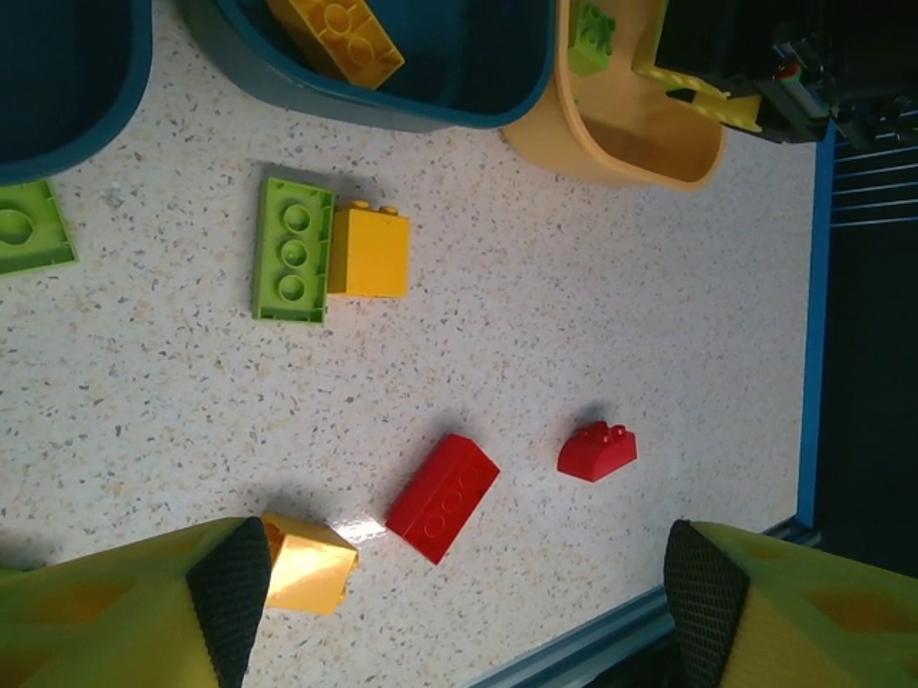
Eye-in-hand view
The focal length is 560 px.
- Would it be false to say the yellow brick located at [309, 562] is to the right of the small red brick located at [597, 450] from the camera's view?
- yes
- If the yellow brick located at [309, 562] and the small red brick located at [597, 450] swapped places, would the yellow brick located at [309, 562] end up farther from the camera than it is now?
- yes
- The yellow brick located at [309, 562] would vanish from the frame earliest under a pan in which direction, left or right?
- right
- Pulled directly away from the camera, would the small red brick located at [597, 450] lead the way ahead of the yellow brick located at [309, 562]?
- yes
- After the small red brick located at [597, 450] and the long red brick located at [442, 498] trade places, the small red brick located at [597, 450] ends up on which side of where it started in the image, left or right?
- left
